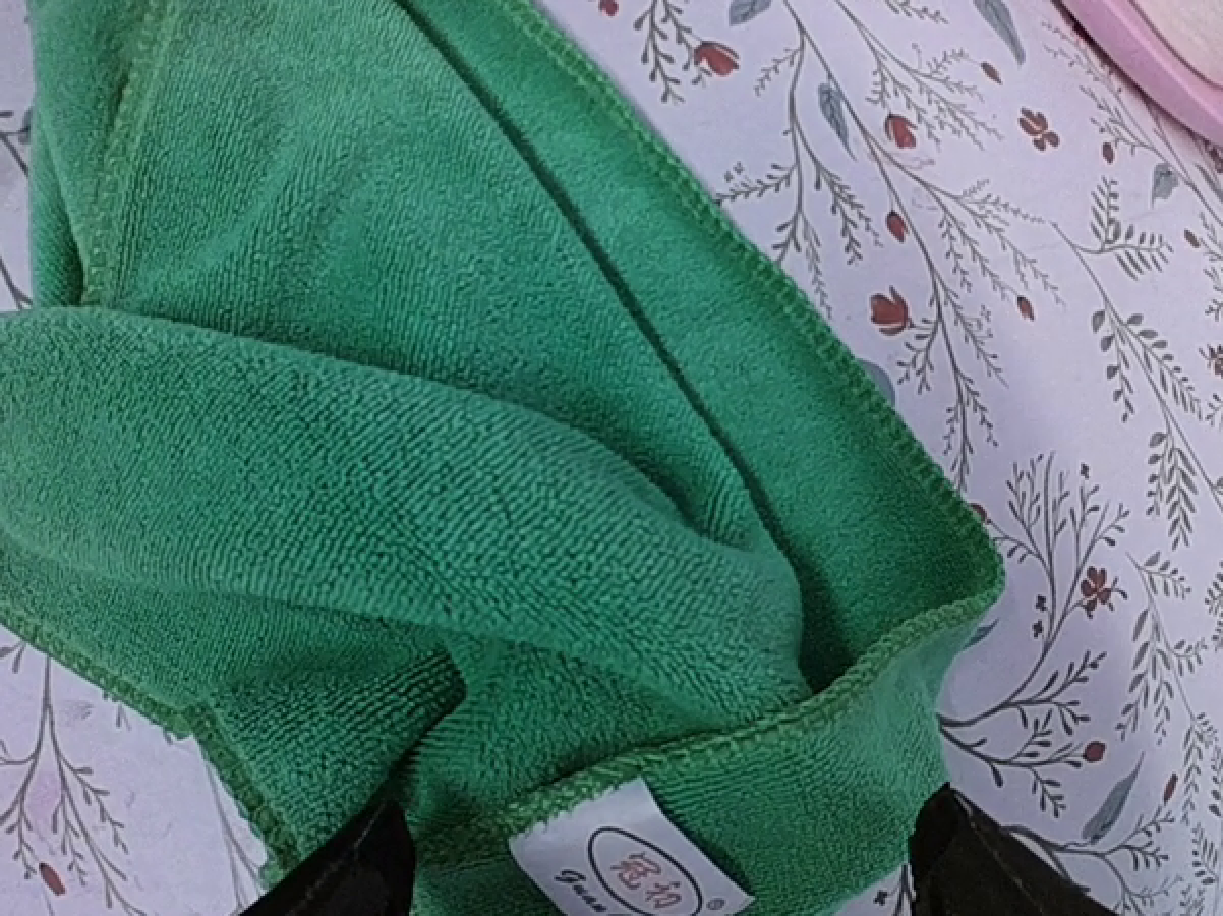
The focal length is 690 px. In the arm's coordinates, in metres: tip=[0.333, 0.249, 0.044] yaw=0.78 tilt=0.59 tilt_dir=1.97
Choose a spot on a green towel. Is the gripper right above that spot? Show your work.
Green towel: at (440, 477)
Where the gripper would land: (663, 836)
Gap right in the picture ≈ -0.030 m
Gap up in the picture ≈ 0.054 m
Picture right, in the arm's axes = (cos(yaw), sin(yaw)) = (cos(0.78), sin(0.78)) = (0.711, 0.703)
Picture up, in the arm's axes = (-sin(yaw), cos(yaw)) = (-0.703, 0.711)
Move = gap right * picture right + gap up * picture up = -0.030 * (0.711, 0.703) + 0.054 * (-0.703, 0.711) = (-0.059, 0.017) m
Target = tip + move = (0.333, 0.249) + (-0.059, 0.017) = (0.274, 0.266) m
Distance to move = sqrt((-0.059)^2 + 0.017^2) = 0.061 m
Lined up (within 0.02 m)? 0.061 >= 0.02, so no
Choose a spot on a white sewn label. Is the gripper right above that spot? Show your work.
White sewn label: at (613, 864)
Where the gripper would land: (663, 836)
Gap right in the picture ≈ -0.007 m
Gap up in the picture ≈ -0.006 m
Picture right, in the arm's axes = (cos(yaw), sin(yaw)) = (cos(0.78), sin(0.78)) = (0.711, 0.703)
Picture up, in the arm's axes = (-sin(yaw), cos(yaw)) = (-0.703, 0.711)
Move = gap right * picture right + gap up * picture up = -0.007 * (0.711, 0.703) + (-0.006) * (-0.703, 0.711) = (-0.001, -0.009) m
Target = tip + move = (0.333, 0.249) + (-0.001, -0.009) = (0.332, 0.240) m
Distance to move = sqrt((-0.001)^2 + (-0.009)^2) = 0.009 m
Lined up (within 0.02 m)? 0.009 < 0.02, so yes
